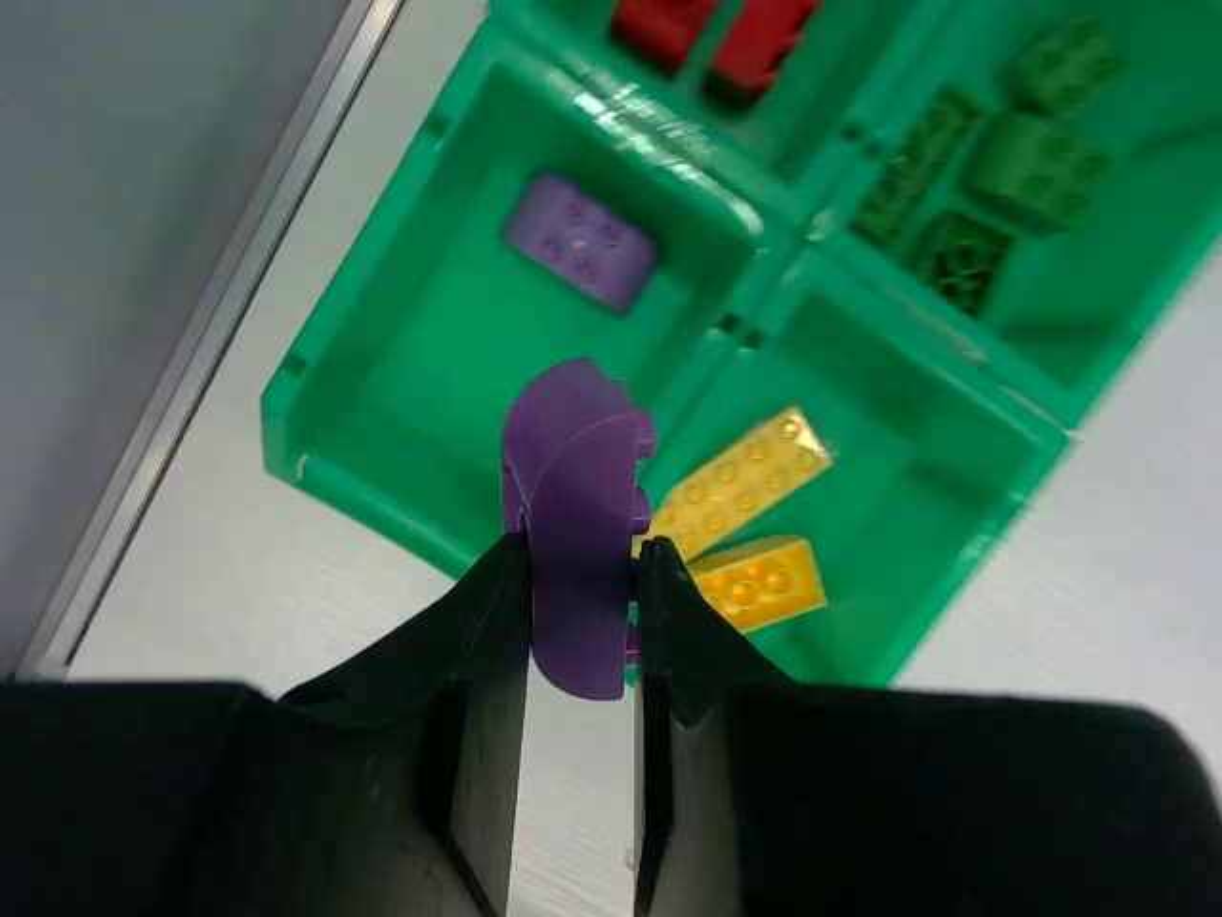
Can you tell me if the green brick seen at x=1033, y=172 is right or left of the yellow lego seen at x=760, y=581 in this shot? Right
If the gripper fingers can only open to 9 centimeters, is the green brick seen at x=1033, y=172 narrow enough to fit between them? Yes
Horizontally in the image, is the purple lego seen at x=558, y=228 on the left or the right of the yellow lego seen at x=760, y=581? Left
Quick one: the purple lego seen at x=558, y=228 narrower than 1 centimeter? No
